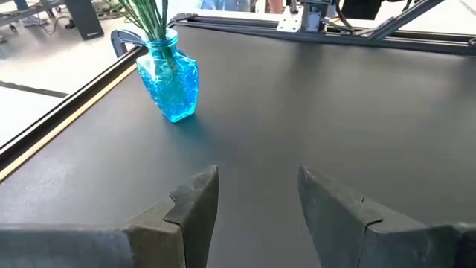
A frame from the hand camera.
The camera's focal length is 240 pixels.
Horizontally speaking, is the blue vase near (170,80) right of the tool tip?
No.

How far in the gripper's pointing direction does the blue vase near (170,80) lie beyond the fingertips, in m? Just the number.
0.243

